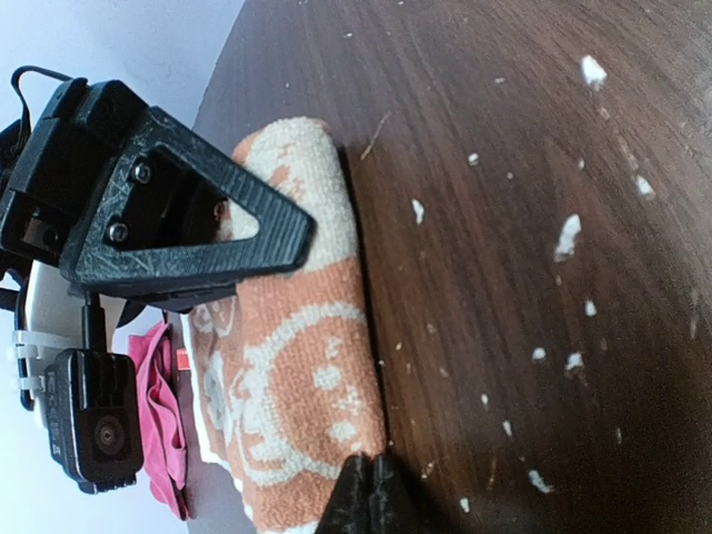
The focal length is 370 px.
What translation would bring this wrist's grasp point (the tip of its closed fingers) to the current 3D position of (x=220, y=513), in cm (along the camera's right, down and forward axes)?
(-12.1, 14.0, 15.8)

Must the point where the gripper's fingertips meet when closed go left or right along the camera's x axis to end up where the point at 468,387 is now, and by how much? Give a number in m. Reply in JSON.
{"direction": "right", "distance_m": 0.021}

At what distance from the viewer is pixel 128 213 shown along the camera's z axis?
0.336 feet

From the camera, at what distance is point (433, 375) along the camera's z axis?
8.6 cm

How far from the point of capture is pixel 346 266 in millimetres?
100

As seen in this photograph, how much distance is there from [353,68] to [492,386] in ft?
0.385

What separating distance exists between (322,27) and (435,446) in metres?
0.178

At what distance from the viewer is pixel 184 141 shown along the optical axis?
103mm

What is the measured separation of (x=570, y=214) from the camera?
0.198 ft

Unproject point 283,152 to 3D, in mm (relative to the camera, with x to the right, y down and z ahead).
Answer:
(-26, -40, 112)

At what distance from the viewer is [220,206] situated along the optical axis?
0.455 feet

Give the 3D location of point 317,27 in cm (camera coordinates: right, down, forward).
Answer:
(-2.4, -12.4, 15.5)

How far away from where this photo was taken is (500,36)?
7.2cm

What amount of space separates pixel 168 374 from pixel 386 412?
45.7 cm

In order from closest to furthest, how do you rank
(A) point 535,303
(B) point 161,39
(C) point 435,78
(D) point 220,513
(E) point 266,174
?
(A) point 535,303 → (C) point 435,78 → (E) point 266,174 → (D) point 220,513 → (B) point 161,39

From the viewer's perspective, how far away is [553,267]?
6.3 centimetres

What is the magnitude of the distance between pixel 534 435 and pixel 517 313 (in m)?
0.024

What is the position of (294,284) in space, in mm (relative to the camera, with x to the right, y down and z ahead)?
(-19, 2, 99)

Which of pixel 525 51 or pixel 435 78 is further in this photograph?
pixel 435 78

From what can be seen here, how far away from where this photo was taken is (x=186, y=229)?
0.427ft

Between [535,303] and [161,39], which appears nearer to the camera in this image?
[535,303]

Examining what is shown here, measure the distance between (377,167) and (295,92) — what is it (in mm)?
91

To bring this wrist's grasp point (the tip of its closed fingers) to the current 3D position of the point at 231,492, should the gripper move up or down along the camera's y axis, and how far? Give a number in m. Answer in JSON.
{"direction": "down", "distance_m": 0.097}

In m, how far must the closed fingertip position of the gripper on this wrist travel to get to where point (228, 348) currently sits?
0.088

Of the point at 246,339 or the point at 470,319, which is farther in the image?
the point at 246,339

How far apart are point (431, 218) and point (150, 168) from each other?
0.301ft

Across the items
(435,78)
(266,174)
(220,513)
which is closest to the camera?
(435,78)
